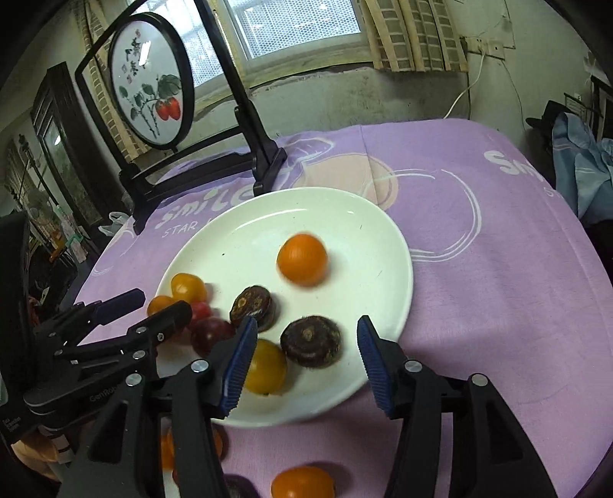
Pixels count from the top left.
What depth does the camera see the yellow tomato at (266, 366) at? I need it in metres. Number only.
0.139
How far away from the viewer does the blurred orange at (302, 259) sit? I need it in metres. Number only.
0.189
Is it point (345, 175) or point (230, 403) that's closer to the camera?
point (230, 403)
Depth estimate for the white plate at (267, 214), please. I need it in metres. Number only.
0.287
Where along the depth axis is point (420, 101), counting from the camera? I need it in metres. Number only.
0.707
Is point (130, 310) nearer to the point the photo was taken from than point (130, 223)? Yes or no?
Yes
